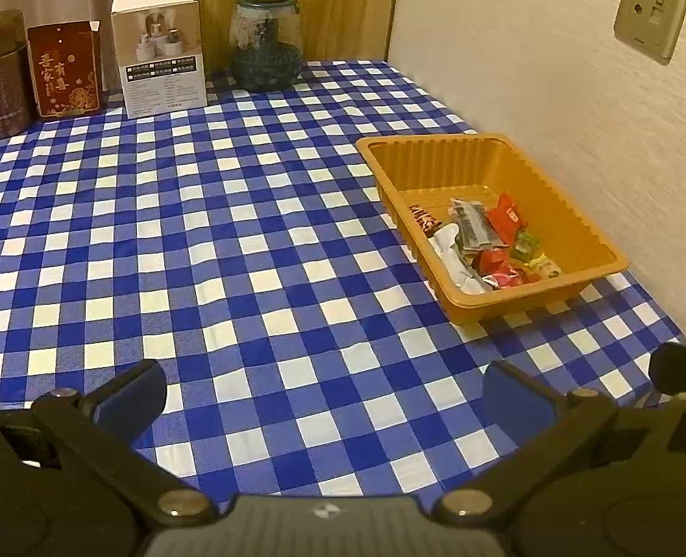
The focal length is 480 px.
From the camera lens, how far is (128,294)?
1.411 ft

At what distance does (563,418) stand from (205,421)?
1.022ft

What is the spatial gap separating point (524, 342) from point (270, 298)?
239 mm

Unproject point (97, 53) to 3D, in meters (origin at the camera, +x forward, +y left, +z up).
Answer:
(0.621, 0.378, 0.343)

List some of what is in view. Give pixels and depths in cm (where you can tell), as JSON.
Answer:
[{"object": "table", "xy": [143, 237], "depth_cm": 48.9}, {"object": "red tin", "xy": [64, 69], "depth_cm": 60.6}, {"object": "dark glass jar", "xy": [267, 41]}, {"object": "white box", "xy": [159, 50], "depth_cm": 62.4}]

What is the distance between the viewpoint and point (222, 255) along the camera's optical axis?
480 millimetres

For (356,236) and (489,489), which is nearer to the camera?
(489,489)

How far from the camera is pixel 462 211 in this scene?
1.734 feet

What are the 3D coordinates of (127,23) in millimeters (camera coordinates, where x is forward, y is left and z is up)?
(577, 309, 363)

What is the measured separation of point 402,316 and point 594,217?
1.012ft

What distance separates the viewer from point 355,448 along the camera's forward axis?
34.3 centimetres

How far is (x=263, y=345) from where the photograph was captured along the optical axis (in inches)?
15.94

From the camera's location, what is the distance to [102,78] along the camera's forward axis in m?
0.733

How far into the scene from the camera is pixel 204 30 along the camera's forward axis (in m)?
0.749

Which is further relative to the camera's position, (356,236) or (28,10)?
(28,10)

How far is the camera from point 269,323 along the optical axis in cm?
42.3

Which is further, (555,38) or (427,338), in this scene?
(555,38)

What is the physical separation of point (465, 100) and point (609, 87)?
11.59 inches
